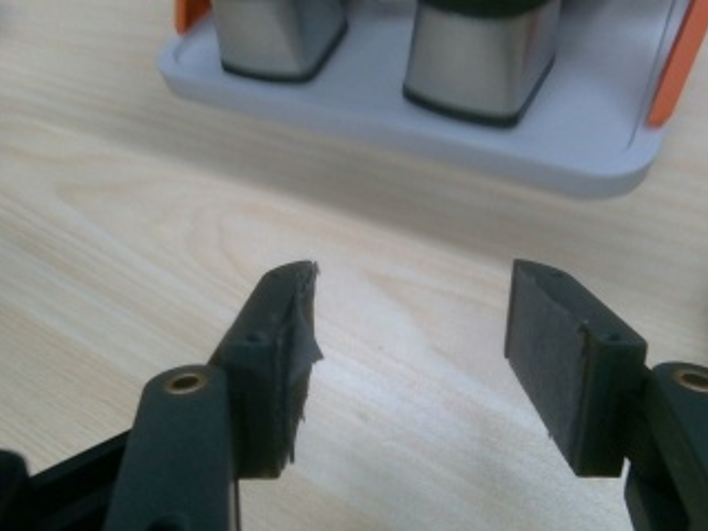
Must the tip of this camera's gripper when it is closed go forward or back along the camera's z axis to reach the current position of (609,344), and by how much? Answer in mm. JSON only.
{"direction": "back", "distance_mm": 44}

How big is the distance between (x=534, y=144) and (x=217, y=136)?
0.141m

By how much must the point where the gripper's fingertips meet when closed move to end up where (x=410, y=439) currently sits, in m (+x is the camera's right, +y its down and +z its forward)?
(0.004, 0.044, 0.027)

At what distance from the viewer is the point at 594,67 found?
7.83 inches

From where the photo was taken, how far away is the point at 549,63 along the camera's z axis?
0.198 m

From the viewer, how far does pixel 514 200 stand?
0.592 ft

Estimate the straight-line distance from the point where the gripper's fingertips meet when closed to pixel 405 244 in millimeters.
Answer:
67

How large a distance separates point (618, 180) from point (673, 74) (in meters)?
0.042

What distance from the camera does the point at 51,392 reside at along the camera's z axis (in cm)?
16.5

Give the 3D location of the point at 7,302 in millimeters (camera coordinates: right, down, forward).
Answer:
(-135, 14, 190)

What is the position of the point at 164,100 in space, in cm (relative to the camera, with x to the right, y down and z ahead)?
(-9.6, -8.4, 24.8)

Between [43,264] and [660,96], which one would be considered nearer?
[660,96]

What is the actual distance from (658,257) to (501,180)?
6.1 cm

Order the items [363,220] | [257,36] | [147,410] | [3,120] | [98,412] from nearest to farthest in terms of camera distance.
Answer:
[147,410] < [98,412] < [363,220] < [257,36] < [3,120]

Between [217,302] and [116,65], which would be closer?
[217,302]

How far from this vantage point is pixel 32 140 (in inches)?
9.65

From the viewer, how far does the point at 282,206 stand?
0.196 metres

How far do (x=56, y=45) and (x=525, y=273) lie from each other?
12.72 inches

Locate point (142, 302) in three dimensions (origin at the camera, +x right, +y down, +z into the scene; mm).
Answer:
(-78, 14, 181)

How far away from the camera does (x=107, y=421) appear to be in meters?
0.157

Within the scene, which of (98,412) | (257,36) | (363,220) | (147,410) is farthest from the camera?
(257,36)

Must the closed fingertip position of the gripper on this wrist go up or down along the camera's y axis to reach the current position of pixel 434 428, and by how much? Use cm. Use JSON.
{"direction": "down", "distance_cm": 4.1}

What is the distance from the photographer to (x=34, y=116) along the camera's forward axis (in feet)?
0.844

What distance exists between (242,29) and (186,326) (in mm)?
132

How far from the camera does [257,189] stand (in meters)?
0.204

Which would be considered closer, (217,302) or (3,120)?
(217,302)

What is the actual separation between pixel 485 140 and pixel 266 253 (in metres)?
0.094
